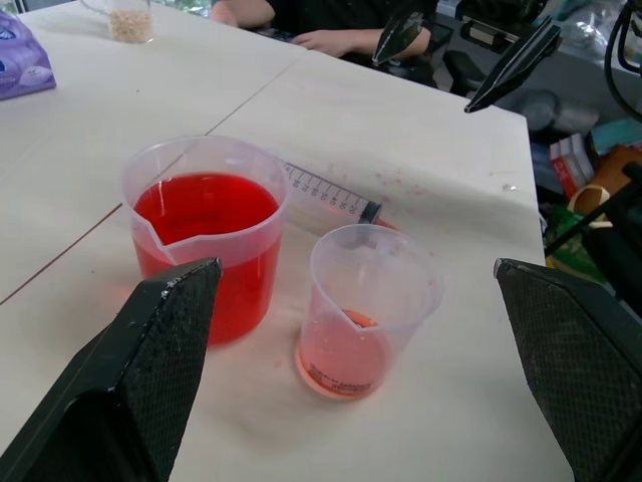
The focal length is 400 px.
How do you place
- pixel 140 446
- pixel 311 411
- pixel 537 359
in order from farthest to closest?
1. pixel 311 411
2. pixel 537 359
3. pixel 140 446

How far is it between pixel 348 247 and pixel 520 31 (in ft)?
0.597

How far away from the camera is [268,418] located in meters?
0.235

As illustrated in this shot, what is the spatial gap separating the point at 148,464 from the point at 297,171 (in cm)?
32.1

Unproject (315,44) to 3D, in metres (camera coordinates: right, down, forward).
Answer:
(-0.017, -0.435, 0.869)

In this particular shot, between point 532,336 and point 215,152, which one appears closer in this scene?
point 532,336

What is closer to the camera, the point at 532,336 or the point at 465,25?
the point at 532,336

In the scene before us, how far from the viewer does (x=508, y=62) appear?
9.72 inches

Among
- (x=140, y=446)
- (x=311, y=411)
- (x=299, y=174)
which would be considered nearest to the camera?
(x=140, y=446)

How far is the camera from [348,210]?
34.8 centimetres

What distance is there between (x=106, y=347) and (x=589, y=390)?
0.079 m

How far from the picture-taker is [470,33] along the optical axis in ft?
0.942

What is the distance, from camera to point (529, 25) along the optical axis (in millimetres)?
264

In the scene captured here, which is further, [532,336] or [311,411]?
[311,411]

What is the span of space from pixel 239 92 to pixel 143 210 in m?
0.353

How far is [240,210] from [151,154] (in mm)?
63

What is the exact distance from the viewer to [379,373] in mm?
240

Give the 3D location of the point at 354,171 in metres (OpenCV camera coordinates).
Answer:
(0.035, -0.079, 0.440)

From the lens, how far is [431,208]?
1.357 ft

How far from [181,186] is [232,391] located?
131 millimetres

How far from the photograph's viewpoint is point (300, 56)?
667 millimetres

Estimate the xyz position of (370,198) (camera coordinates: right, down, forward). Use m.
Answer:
(0.049, -0.045, 0.409)

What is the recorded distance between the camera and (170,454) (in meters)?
0.069
